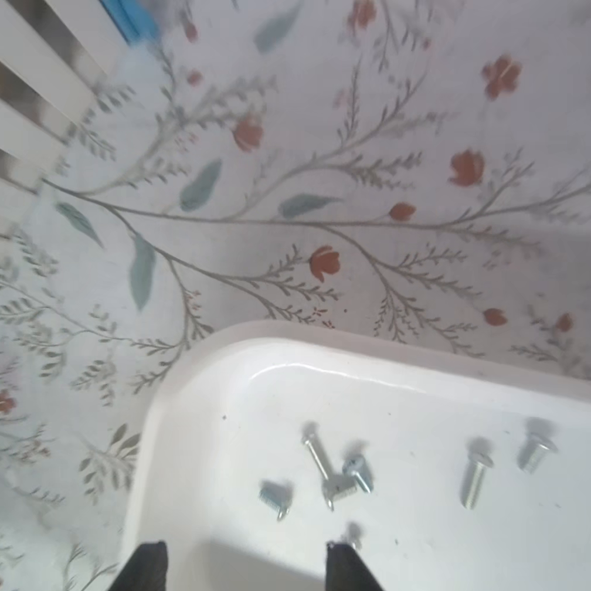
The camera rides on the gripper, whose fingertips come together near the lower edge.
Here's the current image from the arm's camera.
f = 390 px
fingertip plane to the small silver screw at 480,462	74 mm
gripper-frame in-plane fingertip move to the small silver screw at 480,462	right 105 mm, down 35 mm
